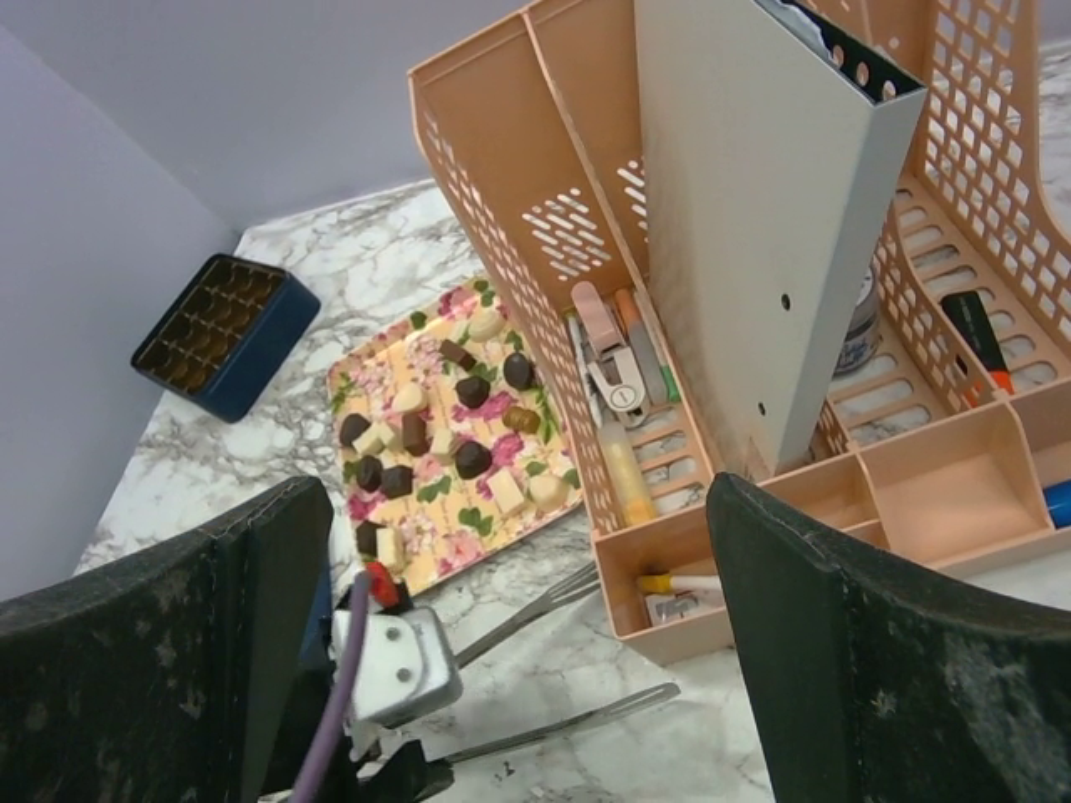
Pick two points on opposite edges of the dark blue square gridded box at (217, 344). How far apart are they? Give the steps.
Real size ≈ 18.1 cm
Edges: (180, 396), (272, 268)
Size in pixels = sqrt((272 - 180)^2 + (396 - 268)^2) = 158 px
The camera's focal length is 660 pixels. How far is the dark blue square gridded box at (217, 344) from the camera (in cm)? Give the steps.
Depth = focal length * real size / size in pixels = 660 * 18.1 / 158 = 75.6 cm
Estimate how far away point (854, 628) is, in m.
0.079
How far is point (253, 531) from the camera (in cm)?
11.1
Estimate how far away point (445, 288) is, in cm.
72.1
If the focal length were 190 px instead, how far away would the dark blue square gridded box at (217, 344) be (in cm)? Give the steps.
Depth = focal length * real size / size in pixels = 190 * 18.1 / 158 = 21.8 cm
